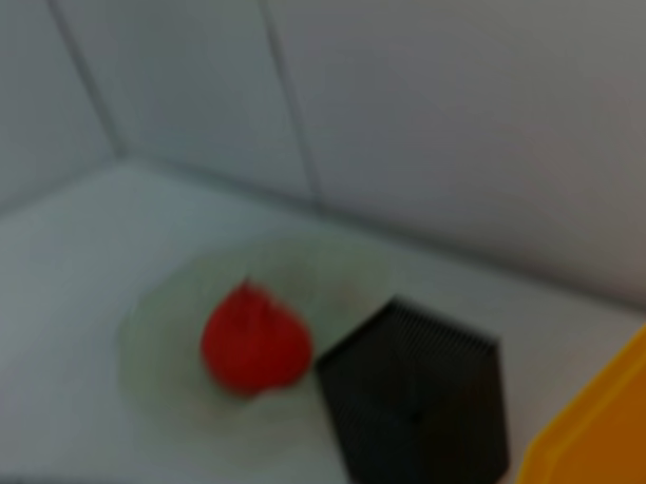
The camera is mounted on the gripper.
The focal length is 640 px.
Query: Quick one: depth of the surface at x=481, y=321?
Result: About 20.0in from the camera.
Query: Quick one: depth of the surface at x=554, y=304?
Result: About 20.1in from the camera.
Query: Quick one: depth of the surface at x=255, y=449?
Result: About 17.4in from the camera.
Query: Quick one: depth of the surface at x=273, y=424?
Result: About 17.9in from the camera.
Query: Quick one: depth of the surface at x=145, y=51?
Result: About 30.3in from the camera.
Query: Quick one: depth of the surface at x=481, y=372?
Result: About 13.1in from the camera.
